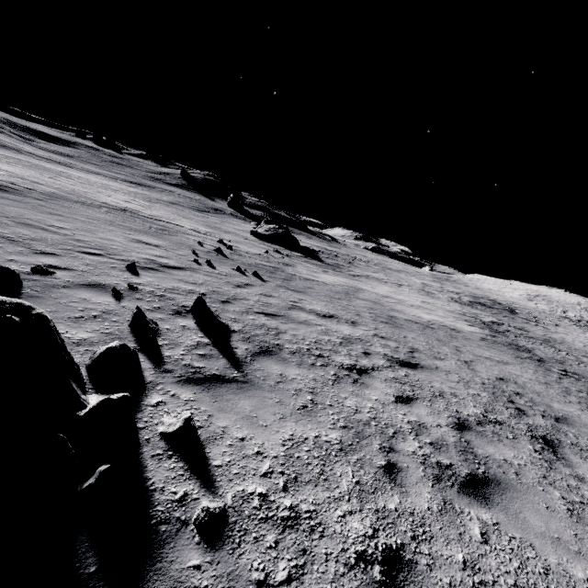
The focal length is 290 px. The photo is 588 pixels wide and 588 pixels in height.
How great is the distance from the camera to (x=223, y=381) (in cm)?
462

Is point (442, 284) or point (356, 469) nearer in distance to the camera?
point (356, 469)

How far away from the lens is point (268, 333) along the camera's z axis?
7.08 meters

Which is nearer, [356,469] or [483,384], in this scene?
[356,469]

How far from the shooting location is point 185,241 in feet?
50.4

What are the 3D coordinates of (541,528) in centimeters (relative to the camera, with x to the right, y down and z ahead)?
(317, 301, 377)

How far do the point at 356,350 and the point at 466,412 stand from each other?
2.78 meters

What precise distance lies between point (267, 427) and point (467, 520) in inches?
103

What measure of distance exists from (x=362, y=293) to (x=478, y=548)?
14.9 m

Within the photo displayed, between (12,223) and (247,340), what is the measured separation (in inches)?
330

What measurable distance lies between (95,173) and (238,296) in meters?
49.0

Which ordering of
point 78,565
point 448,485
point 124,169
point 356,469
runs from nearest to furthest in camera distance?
point 78,565 < point 356,469 < point 448,485 < point 124,169

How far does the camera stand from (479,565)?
9.76 feet

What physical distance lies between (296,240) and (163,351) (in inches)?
1206

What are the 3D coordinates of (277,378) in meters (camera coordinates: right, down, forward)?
(-0.29, 1.51, 5.23)

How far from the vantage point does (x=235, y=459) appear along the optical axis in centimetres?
326

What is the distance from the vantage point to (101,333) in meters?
4.79

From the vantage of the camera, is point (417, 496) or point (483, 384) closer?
point (417, 496)

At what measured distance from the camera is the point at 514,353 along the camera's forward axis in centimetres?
1437

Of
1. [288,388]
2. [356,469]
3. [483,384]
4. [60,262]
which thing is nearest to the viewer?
[356,469]

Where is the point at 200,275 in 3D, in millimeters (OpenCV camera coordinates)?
(-3214, -649, 10133)

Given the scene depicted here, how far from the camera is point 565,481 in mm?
5004

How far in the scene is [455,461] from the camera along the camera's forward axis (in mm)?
4555
